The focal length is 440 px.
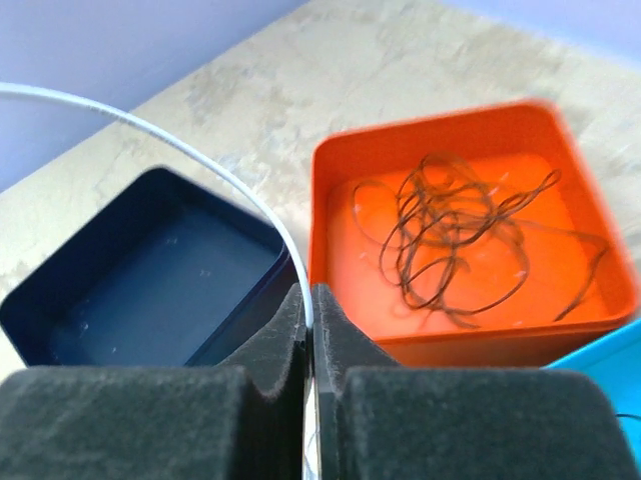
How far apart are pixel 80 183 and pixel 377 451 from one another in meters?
0.570

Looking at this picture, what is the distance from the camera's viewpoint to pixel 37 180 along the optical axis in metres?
0.542

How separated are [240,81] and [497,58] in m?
0.302

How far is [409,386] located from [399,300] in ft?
0.957

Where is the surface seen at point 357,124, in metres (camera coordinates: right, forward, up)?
(0.037, 0.449, 0.119)

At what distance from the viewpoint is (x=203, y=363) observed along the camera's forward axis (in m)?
0.277

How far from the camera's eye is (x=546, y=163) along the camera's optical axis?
351 millimetres

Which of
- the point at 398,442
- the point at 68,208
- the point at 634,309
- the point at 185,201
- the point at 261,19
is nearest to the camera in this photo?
the point at 398,442

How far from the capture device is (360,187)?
15.43 inches

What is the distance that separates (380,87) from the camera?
0.476 metres

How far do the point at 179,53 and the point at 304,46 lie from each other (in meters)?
0.194

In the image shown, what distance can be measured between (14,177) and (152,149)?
0.236m

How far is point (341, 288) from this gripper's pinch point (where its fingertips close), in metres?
0.189

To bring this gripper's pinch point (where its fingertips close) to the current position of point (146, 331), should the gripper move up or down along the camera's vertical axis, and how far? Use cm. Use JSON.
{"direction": "down", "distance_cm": 5.9}

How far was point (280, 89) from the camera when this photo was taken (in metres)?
0.521

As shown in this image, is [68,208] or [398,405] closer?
[398,405]

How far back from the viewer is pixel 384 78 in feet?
1.588

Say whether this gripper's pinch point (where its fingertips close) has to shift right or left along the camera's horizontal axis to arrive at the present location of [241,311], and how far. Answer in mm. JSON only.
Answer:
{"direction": "left", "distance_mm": 48}

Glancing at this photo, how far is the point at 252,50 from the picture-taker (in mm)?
593

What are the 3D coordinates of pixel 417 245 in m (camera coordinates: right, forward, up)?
(0.075, 0.342, -0.004)

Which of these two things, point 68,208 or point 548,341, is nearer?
point 548,341

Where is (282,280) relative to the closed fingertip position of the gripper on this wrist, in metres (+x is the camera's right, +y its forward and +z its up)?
(-0.023, 0.157, -0.011)

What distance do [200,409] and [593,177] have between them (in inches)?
15.28

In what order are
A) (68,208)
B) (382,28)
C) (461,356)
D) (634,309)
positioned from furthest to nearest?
(382,28) → (68,208) → (461,356) → (634,309)

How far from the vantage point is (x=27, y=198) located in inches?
20.59

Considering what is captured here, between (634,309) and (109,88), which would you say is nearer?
(634,309)

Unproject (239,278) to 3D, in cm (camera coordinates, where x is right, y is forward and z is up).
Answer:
(-6.8, 36.7, -3.3)
